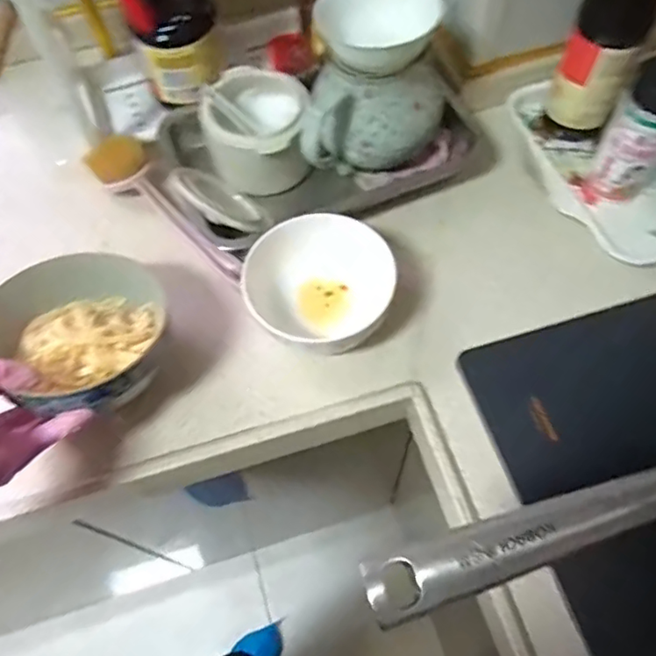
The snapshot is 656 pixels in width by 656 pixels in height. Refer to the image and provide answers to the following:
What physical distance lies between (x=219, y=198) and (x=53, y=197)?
0.202m

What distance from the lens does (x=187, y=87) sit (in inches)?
25.55

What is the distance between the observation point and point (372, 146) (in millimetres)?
574

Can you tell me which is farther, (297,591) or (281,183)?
(297,591)

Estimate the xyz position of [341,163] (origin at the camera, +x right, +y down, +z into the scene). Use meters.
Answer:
(0.014, -0.174, 0.612)

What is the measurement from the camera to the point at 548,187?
60.3cm

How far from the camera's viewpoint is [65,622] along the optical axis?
1147 mm

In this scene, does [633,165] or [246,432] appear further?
[633,165]

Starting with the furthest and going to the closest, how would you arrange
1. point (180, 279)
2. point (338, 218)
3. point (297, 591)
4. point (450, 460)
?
point (297, 591) → point (180, 279) → point (338, 218) → point (450, 460)

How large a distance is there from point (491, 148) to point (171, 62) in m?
0.365

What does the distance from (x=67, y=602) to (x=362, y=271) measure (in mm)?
1113

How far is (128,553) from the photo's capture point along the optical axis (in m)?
1.293

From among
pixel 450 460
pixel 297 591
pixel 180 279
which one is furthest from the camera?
pixel 297 591

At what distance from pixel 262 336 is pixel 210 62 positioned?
32.1 centimetres

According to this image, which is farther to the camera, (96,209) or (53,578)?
(53,578)

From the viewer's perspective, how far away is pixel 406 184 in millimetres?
594

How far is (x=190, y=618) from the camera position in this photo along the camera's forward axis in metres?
1.196

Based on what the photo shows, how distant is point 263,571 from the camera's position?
1223 mm

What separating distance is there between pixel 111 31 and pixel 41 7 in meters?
0.141

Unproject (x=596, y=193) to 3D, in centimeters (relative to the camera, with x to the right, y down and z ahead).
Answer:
(27.7, -13.9, 59.8)

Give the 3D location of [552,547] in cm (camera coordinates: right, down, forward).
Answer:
(10.3, 10.1, 26.7)

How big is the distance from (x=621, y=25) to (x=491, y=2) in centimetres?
12.7

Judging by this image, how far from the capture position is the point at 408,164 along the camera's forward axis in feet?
2.033
